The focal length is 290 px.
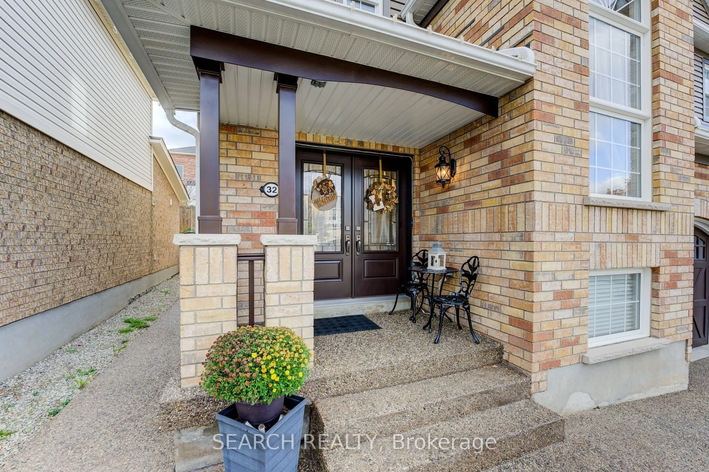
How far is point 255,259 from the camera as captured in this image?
2.14 metres

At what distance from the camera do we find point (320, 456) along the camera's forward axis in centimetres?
171

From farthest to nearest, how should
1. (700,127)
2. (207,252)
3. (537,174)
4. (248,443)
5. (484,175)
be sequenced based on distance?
(700,127) → (484,175) → (537,174) → (207,252) → (248,443)

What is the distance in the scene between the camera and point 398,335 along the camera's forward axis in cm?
289

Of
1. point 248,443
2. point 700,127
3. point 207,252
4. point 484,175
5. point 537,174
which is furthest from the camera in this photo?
point 700,127

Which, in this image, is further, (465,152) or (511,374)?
(465,152)

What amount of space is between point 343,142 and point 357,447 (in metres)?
3.05

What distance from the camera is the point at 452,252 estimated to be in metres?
3.30

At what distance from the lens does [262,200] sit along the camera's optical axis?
3.14m

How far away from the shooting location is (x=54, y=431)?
221cm

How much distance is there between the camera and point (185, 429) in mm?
1805

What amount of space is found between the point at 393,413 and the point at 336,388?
43cm

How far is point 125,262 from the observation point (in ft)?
19.5

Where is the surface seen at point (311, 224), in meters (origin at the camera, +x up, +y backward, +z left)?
(0.15, -3.68, 0.55)

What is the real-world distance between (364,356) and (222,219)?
6.54 ft

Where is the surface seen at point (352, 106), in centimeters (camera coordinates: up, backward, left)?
(123, -278, 2)

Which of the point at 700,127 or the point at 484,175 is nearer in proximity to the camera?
the point at 484,175

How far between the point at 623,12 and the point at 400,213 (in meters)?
3.15

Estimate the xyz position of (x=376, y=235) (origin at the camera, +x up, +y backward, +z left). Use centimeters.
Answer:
(0, -396, -30)

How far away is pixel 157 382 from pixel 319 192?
2617 millimetres

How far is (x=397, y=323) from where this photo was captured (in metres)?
3.29

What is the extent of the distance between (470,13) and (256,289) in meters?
3.69
